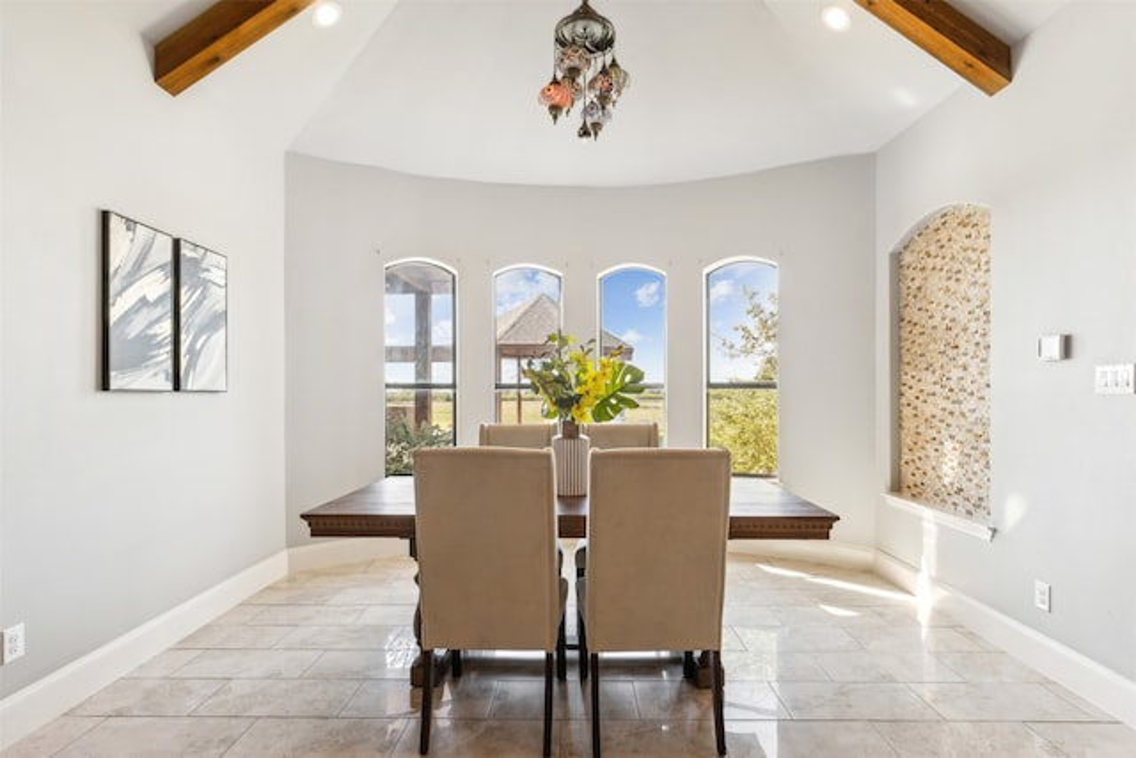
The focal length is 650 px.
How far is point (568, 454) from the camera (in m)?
2.79
